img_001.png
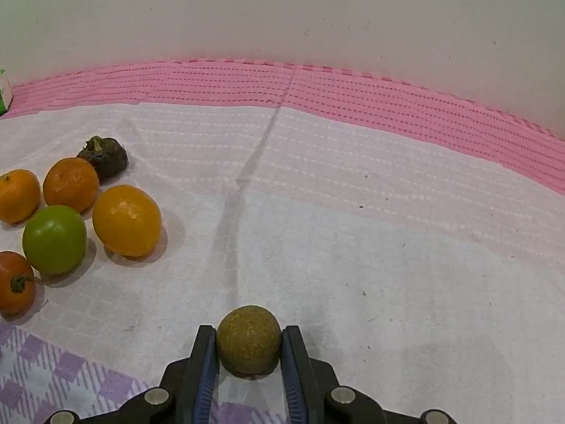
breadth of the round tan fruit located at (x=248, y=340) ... 24mm
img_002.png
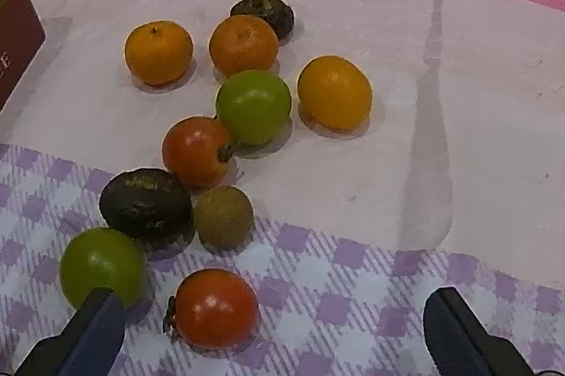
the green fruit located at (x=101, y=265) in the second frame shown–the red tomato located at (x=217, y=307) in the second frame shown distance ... 46mm
